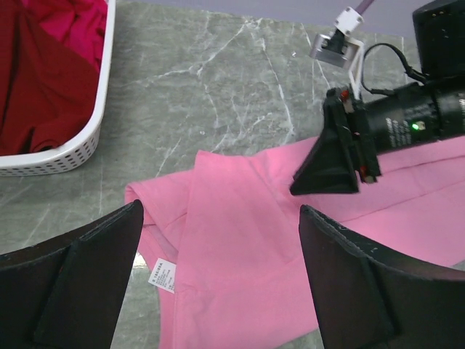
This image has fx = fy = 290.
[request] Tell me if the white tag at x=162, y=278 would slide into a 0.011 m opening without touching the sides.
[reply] No.
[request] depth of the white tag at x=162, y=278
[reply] The depth is 13.1 in.
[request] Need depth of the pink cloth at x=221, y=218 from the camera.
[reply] Its depth is about 14.6 in.
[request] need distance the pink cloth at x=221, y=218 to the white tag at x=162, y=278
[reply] They're about 4.0 in apart.
